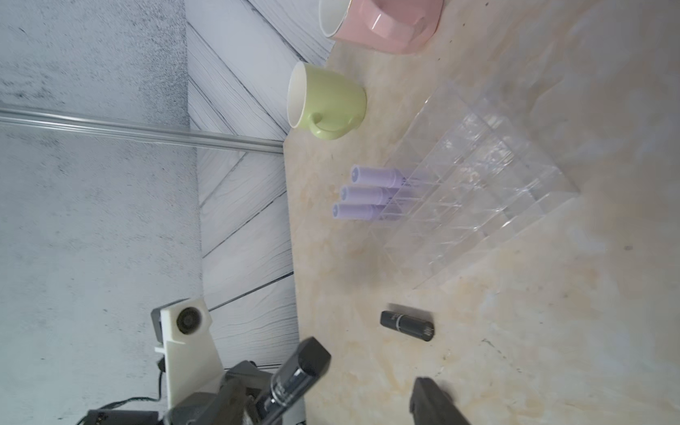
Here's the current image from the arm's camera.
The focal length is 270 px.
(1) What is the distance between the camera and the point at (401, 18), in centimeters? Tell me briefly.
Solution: It's 26.3 cm away.
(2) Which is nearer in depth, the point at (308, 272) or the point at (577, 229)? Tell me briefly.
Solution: The point at (577, 229) is closer to the camera.
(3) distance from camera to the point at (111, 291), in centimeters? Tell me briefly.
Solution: I'd say 55.3 cm.
